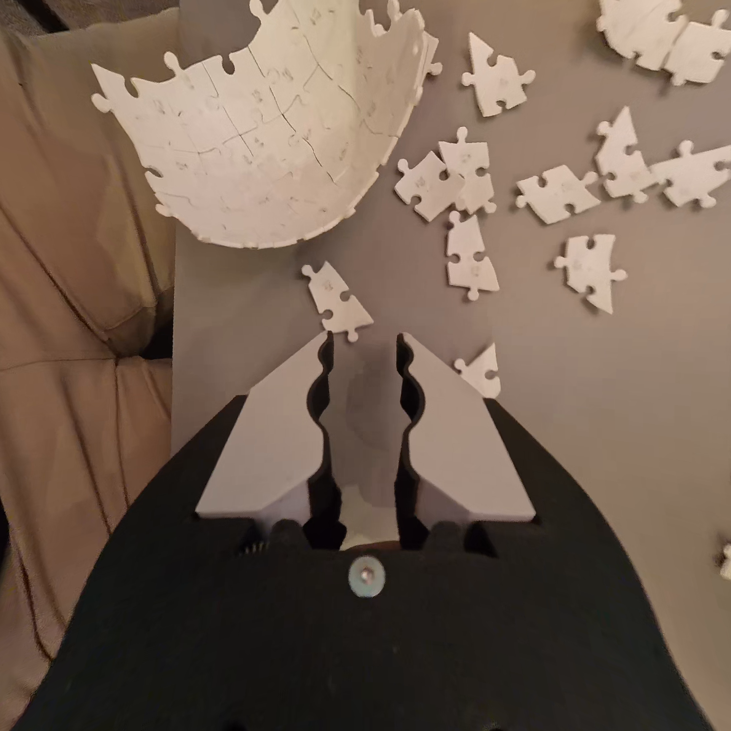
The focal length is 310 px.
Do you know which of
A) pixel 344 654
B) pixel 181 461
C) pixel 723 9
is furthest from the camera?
pixel 723 9

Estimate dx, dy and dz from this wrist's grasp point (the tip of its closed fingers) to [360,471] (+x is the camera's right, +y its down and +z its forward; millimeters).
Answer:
(-3, 73, 16)

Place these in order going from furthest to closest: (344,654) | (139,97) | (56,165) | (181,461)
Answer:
1. (56,165)
2. (139,97)
3. (181,461)
4. (344,654)

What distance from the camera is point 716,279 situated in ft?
0.531

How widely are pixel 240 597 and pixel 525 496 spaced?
5.8 cm

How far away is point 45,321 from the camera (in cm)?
21.0

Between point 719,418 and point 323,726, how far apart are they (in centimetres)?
23.2

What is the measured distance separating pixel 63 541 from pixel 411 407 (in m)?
0.244

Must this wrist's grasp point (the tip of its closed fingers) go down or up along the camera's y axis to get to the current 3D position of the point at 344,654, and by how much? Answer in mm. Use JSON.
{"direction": "down", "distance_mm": 54}

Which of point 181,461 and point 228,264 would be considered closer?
point 181,461

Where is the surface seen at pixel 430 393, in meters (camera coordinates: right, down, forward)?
(0.020, 0.009, 0.095)

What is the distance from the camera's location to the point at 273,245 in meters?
0.129

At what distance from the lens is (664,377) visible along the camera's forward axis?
0.537 feet

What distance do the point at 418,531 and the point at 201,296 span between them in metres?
0.175

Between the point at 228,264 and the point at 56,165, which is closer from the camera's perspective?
the point at 228,264

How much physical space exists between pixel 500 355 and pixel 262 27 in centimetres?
19.4

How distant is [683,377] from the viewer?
0.536 feet

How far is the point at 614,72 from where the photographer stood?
0.161 meters

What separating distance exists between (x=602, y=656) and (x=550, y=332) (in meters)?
0.151

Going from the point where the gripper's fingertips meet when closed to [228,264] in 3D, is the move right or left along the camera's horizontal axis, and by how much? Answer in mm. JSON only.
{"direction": "left", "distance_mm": 75}

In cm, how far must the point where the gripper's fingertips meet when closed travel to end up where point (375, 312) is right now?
2.0

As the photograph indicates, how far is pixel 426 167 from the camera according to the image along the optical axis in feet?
0.529

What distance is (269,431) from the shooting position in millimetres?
81

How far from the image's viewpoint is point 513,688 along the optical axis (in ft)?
0.129

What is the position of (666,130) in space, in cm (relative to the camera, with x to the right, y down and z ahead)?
(15.8, -12.3, 16.1)

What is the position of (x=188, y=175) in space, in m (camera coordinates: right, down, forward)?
(-0.083, -0.089, 0.144)

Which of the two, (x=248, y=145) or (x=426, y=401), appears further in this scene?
(x=248, y=145)
